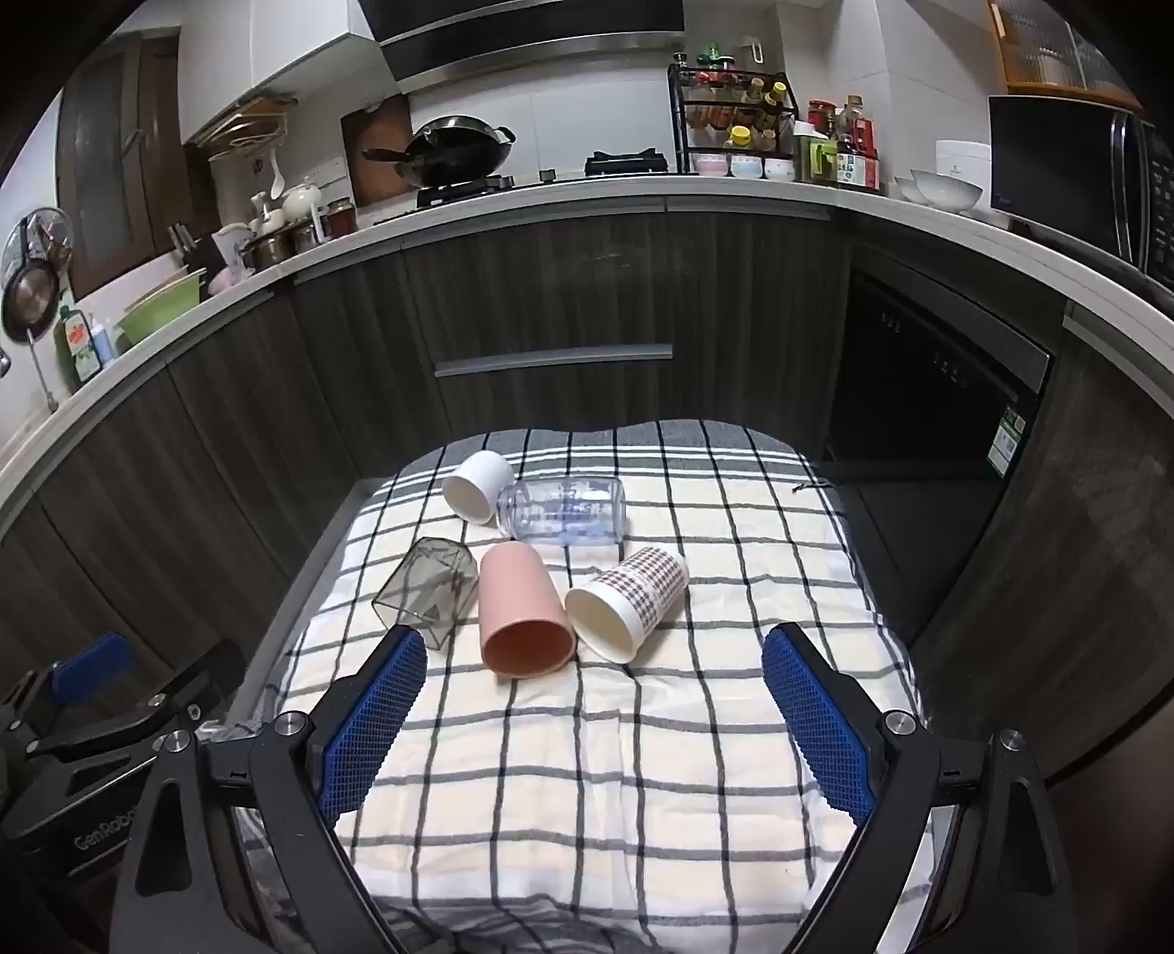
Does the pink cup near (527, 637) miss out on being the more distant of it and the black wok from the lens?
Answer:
Yes.
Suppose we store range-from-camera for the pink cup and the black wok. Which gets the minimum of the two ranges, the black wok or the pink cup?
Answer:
The pink cup.
